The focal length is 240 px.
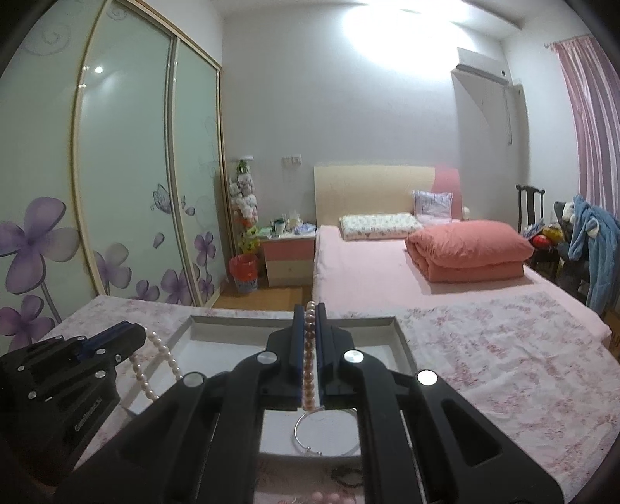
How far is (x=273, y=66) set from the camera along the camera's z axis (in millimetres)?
1799

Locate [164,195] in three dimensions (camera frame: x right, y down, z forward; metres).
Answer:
(-0.929, -0.370, 1.292)

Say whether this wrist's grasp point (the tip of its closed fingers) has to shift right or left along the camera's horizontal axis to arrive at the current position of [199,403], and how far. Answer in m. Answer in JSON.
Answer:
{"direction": "left", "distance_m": 0.035}

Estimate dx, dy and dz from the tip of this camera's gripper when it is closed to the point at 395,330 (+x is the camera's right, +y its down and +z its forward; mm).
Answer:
(121, 72, 178)

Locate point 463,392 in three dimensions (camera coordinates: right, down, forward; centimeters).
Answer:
(18.2, 16.4, 20.0)

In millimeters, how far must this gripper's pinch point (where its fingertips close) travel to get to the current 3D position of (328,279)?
1101

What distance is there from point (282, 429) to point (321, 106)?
2320 mm

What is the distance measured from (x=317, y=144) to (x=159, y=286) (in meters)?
1.757

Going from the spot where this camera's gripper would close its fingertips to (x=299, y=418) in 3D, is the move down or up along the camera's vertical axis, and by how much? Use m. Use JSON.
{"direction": "down", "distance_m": 0.136}

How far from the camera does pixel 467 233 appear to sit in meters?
1.049

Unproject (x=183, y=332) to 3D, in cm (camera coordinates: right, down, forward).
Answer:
(-19.6, 12.4, 31.9)

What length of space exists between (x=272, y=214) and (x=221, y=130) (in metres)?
1.003

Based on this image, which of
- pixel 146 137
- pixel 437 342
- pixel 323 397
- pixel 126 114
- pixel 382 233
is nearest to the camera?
pixel 323 397

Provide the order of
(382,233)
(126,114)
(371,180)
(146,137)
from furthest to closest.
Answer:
(371,180), (382,233), (146,137), (126,114)

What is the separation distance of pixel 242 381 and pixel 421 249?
4.472ft

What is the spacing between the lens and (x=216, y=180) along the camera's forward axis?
201.3cm

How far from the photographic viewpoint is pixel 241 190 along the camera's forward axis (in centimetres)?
201.8

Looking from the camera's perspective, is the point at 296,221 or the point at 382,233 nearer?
the point at 382,233

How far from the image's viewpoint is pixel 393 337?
30.6cm

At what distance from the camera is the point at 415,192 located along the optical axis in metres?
1.983

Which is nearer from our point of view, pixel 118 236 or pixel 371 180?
pixel 118 236

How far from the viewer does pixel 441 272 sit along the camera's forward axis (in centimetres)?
105.1

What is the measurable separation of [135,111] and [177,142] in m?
0.462

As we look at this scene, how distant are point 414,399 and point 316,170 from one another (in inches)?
85.04

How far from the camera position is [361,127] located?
1959mm

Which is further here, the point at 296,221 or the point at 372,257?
the point at 296,221

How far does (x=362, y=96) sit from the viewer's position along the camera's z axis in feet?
6.102
